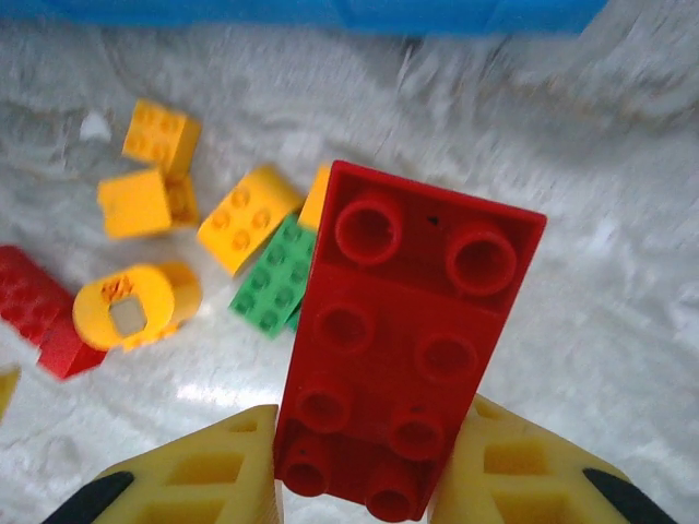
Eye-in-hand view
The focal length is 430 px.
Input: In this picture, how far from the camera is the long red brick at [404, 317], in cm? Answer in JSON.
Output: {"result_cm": 6.9}
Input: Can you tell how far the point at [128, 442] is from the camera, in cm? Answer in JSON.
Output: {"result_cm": 27.6}
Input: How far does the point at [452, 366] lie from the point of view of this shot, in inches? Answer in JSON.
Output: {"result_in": 2.8}
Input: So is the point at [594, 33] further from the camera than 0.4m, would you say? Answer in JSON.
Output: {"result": false}
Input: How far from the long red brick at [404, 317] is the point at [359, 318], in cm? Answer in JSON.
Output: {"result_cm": 0.7}
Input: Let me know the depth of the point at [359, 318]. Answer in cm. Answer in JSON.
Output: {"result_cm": 6.7}
